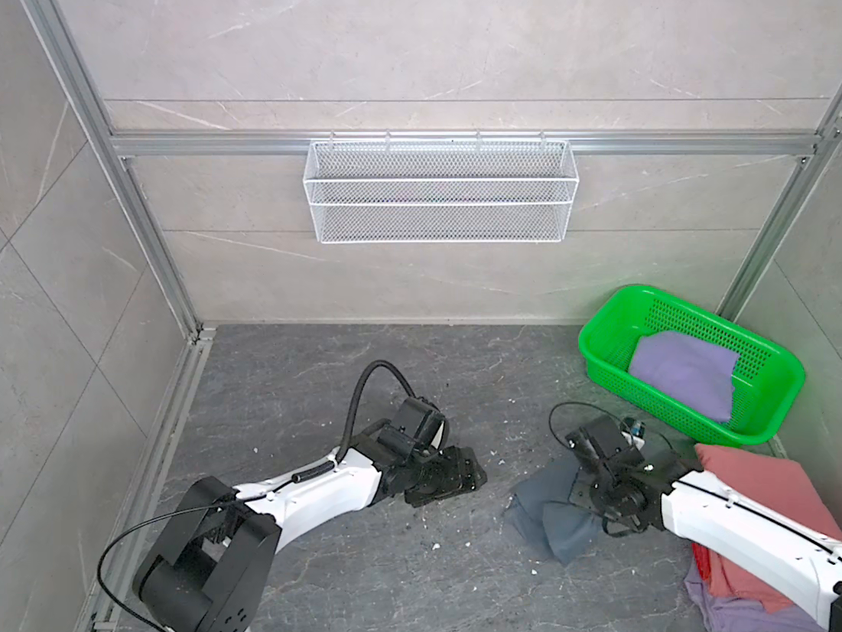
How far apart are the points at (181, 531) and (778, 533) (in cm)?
53.1
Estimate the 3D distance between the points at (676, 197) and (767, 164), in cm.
15.4
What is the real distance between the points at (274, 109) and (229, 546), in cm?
72.1
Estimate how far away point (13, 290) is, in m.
0.746
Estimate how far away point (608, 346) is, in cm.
117.8
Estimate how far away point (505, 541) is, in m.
0.920
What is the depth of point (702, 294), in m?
1.207
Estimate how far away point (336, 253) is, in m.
1.131
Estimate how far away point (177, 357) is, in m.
1.239
